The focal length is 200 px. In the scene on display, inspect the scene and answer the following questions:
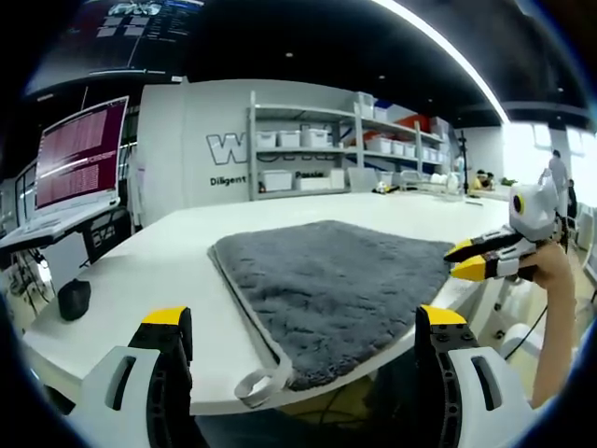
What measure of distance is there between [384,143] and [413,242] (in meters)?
3.12

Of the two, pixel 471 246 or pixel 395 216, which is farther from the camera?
pixel 395 216

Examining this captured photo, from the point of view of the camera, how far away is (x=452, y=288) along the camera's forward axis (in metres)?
0.18

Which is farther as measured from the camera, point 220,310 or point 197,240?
point 197,240

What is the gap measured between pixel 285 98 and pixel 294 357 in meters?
3.39

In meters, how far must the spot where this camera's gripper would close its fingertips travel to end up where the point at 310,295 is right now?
0.07

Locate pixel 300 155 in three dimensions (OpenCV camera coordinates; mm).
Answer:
(-24, -1078, 3020)

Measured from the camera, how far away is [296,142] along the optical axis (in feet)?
8.11

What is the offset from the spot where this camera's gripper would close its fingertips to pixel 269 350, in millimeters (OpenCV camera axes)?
(-24, 53, 11)

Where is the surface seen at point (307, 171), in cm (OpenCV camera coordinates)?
(8.0, -83.7, 311.3)

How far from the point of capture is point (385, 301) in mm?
169

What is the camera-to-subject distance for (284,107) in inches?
87.31

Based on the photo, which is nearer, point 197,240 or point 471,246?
point 471,246

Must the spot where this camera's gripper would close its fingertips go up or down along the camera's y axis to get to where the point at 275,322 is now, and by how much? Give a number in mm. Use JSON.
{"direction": "down", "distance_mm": 31}

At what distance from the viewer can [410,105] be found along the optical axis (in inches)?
139.56

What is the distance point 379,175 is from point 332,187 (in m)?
0.89

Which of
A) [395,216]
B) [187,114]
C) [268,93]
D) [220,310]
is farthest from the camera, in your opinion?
[268,93]

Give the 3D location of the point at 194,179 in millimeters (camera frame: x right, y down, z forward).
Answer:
(-1547, -626, 2494)

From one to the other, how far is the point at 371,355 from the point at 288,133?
2.63 meters

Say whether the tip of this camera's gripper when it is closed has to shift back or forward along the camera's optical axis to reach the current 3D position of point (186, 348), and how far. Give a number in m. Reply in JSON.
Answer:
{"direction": "back", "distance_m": 0.056}

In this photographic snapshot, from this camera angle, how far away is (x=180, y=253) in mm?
353

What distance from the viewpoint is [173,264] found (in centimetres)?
29.8

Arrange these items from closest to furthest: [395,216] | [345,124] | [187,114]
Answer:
[395,216]
[187,114]
[345,124]

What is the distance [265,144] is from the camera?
2.34 metres

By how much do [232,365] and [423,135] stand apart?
444.8 centimetres

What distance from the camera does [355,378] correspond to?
0.12 metres

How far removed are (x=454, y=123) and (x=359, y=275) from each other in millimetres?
6632
